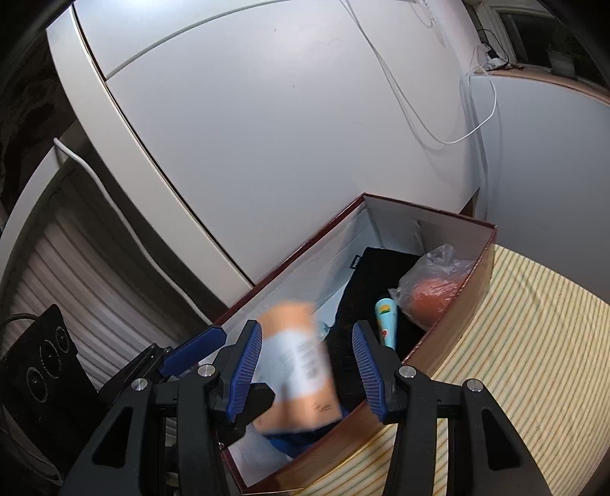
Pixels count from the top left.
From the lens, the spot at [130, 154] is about 15.5 centimeters away.
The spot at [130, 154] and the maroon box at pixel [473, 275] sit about 31.9 centimeters from each other.
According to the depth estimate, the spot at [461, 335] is 20.7 centimeters from the camera.
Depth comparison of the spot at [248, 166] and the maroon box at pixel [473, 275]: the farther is the spot at [248, 166].
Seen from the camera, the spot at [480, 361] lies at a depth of 17.9 centimeters.
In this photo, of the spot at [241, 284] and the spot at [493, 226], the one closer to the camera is the spot at [493, 226].
